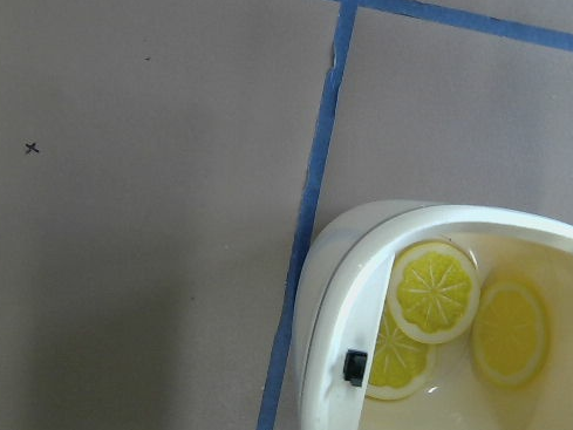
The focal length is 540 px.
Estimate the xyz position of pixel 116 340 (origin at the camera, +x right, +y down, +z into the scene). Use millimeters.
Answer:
(-103, 76, 330)

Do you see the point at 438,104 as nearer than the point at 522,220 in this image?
No

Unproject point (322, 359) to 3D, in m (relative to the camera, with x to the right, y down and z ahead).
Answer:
(0.013, 0.052, 0.196)

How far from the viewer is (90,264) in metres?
0.326

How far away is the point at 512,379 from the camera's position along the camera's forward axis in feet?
0.979

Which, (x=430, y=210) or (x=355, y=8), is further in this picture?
(x=355, y=8)

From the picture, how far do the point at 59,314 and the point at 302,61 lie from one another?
0.211 m

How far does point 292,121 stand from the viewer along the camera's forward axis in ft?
1.067

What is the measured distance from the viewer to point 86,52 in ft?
1.033

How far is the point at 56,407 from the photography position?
1.088 feet

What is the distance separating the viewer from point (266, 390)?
13.34 inches

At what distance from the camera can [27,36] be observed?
1.025 ft

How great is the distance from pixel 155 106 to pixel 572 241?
231 millimetres

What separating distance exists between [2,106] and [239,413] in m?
0.233

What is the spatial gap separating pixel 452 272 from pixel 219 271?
0.142 meters

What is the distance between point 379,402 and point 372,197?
0.125 meters

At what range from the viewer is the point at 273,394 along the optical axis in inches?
13.36

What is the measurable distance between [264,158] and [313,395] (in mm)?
164

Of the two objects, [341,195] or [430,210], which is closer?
[430,210]

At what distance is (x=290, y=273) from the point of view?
334 mm

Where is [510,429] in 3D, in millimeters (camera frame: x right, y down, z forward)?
(118, 114, 290)
